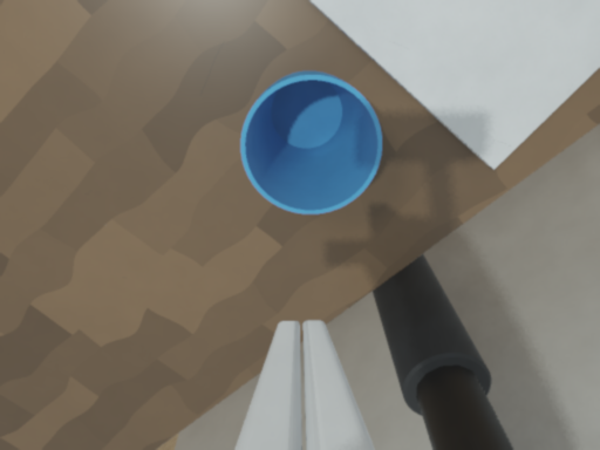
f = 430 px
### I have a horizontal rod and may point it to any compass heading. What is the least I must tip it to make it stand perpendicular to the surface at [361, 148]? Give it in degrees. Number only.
4

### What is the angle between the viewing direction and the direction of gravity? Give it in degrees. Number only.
25

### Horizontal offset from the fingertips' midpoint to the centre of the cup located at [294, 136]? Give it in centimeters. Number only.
1

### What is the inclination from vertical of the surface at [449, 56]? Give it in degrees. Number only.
90

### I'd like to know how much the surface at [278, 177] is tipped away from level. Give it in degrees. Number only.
86

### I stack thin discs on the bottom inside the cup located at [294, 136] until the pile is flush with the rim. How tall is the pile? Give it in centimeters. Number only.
11

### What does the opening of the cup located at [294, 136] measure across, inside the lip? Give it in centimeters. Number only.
7

